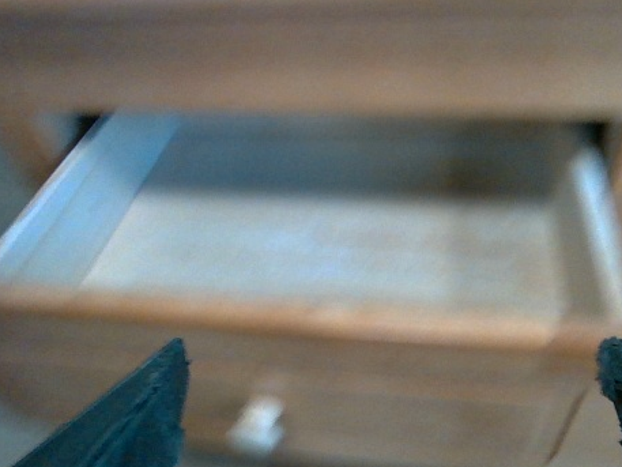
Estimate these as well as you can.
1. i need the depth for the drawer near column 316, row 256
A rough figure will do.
roughly 40 cm
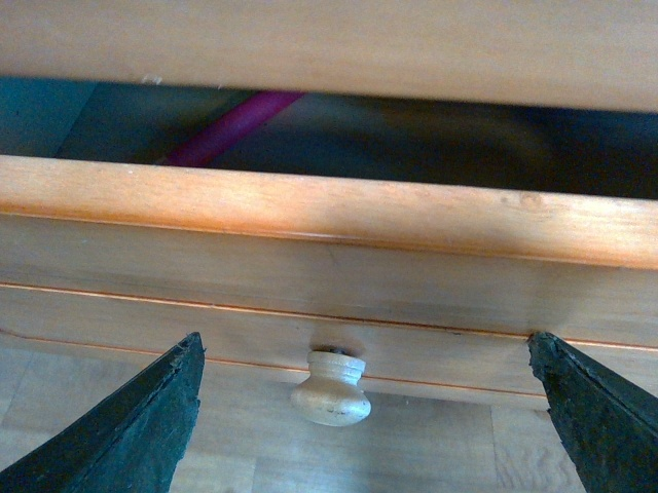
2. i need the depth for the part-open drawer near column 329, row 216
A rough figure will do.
roughly 7 cm
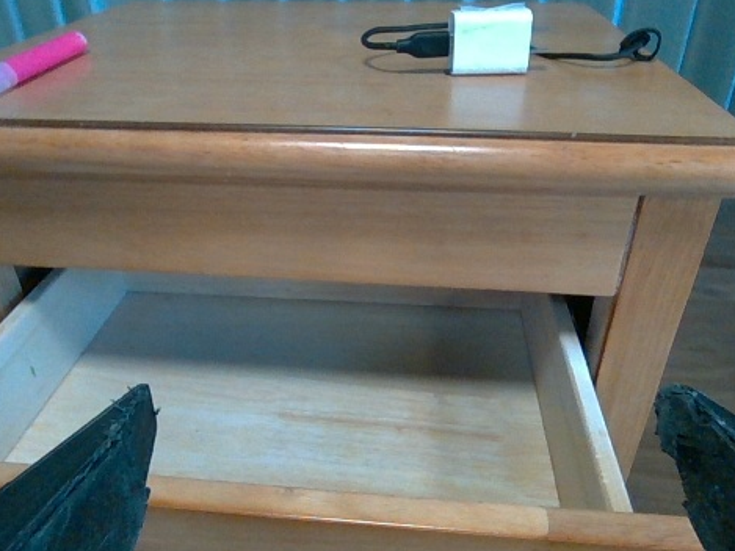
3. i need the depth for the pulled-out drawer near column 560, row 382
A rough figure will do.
roughly 37 cm
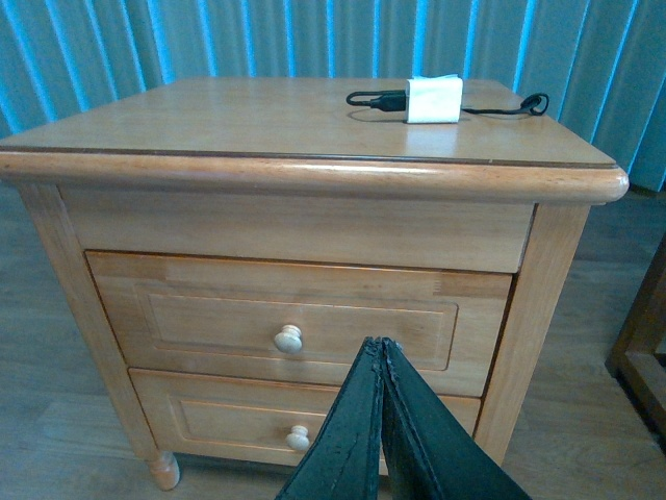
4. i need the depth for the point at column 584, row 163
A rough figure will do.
roughly 28 cm
